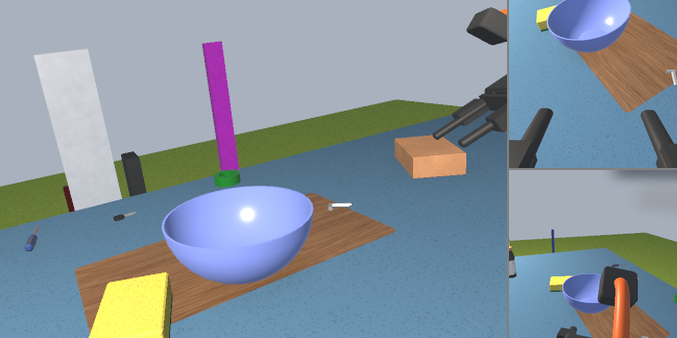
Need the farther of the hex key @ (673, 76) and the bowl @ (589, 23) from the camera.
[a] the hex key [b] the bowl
[b]
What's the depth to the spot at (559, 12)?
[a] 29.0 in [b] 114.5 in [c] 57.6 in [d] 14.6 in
[d]
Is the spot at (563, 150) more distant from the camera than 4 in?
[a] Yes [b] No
[a]
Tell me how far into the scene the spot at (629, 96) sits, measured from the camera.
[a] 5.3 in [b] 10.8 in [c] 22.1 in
[b]
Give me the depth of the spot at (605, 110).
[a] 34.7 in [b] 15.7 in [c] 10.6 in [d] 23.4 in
[c]
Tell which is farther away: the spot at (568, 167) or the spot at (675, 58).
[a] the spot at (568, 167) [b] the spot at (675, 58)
[b]
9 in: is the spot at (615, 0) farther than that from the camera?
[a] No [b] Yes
[b]
